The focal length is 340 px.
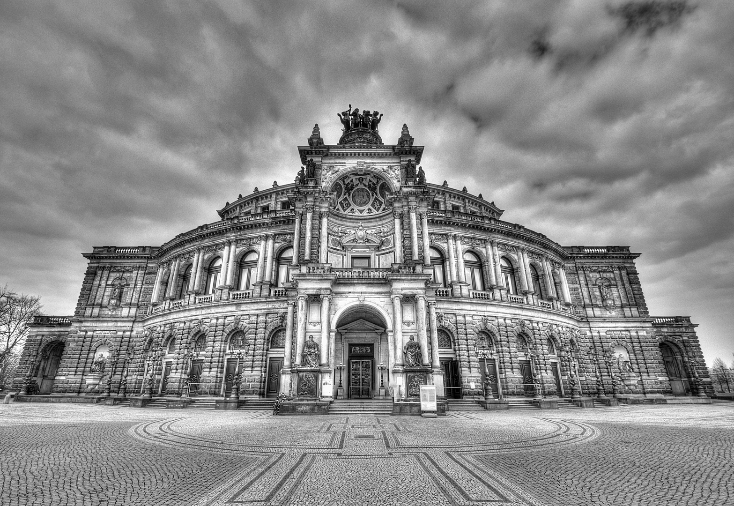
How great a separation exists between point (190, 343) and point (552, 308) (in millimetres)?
32666

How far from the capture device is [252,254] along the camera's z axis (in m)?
31.7

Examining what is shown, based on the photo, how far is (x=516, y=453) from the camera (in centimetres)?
845

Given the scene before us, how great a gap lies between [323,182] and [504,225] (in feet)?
58.9

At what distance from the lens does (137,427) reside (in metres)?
13.1

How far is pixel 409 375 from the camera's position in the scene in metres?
19.5

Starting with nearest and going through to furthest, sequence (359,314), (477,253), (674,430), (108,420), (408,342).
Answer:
(674,430) → (108,420) → (408,342) → (359,314) → (477,253)

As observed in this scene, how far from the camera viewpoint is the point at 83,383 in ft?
106

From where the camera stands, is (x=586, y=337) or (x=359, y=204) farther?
(x=586, y=337)

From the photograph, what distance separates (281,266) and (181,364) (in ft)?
38.1

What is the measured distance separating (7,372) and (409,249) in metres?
80.0

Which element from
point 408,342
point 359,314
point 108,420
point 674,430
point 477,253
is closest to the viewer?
point 674,430

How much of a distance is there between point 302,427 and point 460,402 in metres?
14.5

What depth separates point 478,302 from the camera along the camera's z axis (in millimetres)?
27844

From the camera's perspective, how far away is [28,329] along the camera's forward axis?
40.2 meters

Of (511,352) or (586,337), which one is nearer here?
(511,352)

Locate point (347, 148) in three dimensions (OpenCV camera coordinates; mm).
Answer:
(-1560, -8262, 26719)

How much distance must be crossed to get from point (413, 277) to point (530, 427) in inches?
408

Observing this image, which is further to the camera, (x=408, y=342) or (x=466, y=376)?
(x=466, y=376)

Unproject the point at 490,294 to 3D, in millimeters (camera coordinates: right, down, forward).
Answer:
(10640, 3567, 29000)

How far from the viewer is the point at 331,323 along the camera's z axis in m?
21.3

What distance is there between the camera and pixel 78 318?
3444 cm

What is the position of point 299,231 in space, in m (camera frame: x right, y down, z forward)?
(-5.09, -1.64, 25.44)
